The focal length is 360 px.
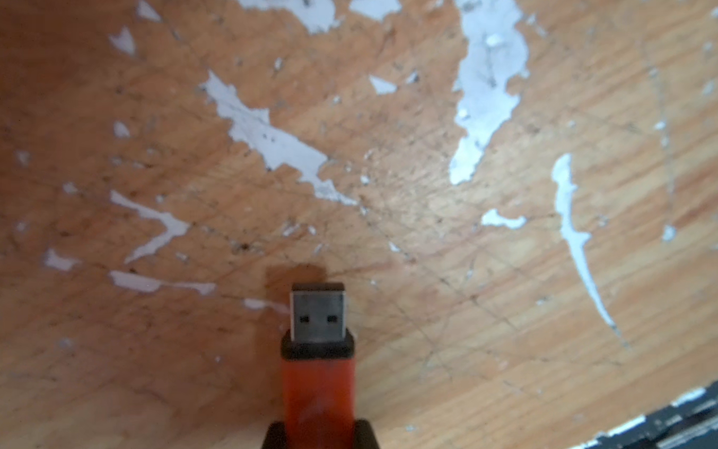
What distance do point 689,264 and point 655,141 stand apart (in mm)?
36

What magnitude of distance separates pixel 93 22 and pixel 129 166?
2.4 cm

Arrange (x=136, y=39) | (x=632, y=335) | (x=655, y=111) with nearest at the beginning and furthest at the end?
1. (x=136, y=39)
2. (x=655, y=111)
3. (x=632, y=335)

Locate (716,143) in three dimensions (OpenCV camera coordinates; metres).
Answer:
(0.081, -0.017, 0.091)

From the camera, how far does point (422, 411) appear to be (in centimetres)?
10.1

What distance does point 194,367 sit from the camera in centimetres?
8.4

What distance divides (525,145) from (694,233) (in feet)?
0.177

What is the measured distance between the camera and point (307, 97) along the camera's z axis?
70 mm

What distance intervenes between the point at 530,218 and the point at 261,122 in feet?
0.210

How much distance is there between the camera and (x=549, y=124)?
82 mm

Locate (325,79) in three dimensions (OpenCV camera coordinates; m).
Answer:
(-0.007, -0.026, 0.070)

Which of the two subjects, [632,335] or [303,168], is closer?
[303,168]

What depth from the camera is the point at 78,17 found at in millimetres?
59

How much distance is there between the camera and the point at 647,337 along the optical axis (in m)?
0.108

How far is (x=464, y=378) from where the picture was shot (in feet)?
0.329

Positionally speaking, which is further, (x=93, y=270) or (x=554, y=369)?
(x=554, y=369)

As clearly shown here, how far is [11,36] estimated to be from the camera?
0.190 feet
